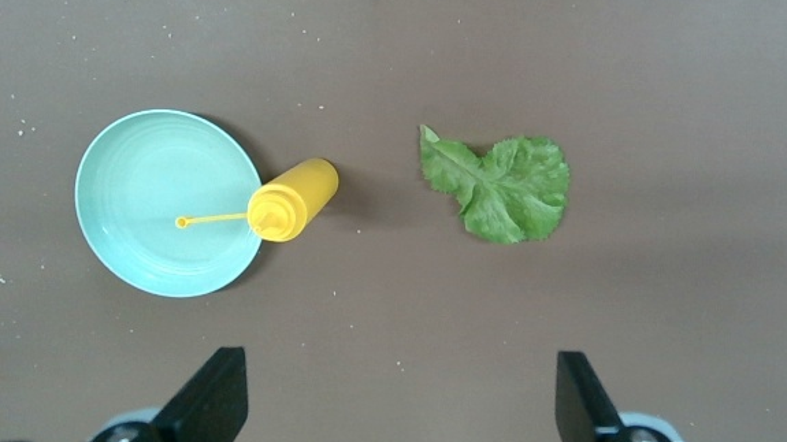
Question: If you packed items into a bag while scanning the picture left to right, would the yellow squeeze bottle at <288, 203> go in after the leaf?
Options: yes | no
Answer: no

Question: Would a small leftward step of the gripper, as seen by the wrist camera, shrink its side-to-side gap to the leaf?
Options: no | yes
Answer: no

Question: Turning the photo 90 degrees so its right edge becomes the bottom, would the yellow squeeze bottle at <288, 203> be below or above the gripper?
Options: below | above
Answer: above

